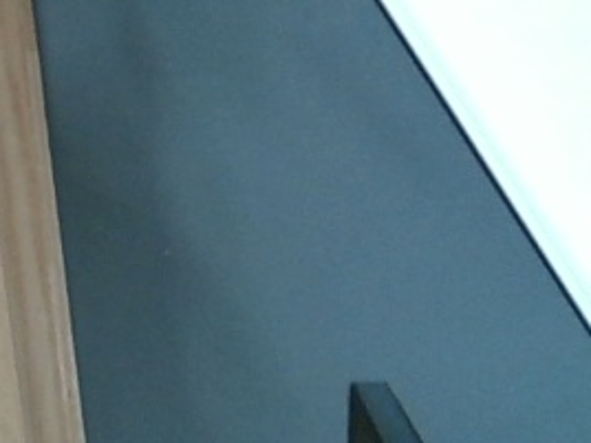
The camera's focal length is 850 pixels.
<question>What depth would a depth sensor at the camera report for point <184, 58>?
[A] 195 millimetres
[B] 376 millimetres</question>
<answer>B</answer>
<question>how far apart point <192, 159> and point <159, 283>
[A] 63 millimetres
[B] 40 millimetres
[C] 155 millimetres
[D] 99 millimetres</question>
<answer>A</answer>
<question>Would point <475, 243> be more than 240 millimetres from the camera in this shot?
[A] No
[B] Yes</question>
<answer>B</answer>
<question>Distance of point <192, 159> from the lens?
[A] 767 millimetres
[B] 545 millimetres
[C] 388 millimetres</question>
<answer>C</answer>
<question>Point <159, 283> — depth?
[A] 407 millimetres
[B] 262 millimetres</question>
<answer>A</answer>
